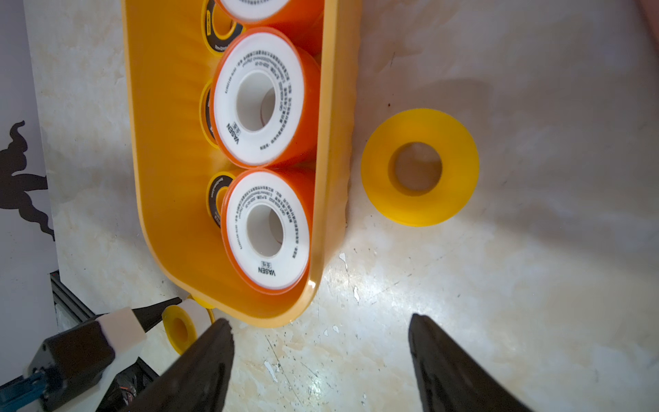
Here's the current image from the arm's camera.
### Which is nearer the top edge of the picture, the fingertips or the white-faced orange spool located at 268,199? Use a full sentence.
The white-faced orange spool located at 268,199 is nearer the top of the picture than the fingertips.

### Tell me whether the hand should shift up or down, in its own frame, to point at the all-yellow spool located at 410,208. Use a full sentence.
In the tool frame, pointing straight at the all-yellow spool located at 410,208 requires the gripper to move up.

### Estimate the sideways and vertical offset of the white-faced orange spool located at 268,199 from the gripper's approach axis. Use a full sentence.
To line the gripper up with the white-faced orange spool located at 268,199 in its own frame, it should move 3.3 centimetres to the left and 2.6 centimetres up.

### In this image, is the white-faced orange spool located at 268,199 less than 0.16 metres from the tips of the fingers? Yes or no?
Yes

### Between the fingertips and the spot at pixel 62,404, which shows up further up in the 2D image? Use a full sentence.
In the 2D image, the fingertips appear further up.

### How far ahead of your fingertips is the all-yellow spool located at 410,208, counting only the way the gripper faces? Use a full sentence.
Projected onto the approach axis, the distance from the fingertips to the all-yellow spool located at 410,208 comes to 5.0 centimetres.

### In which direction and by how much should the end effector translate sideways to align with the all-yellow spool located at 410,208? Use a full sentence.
Centering the tool tip on the all-yellow spool located at 410,208 calls for a sideways translation of 4.8 centimetres to the right.

